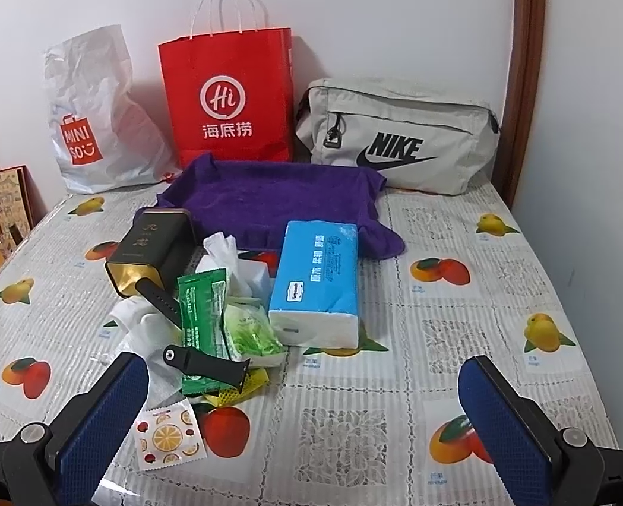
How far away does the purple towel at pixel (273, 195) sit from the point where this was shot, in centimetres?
62.4

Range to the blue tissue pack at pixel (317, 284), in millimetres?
369

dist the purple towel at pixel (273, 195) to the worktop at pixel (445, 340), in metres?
0.380

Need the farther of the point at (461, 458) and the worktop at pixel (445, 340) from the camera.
worktop at pixel (445, 340)

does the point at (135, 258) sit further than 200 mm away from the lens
Yes

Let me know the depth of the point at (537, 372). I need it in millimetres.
332

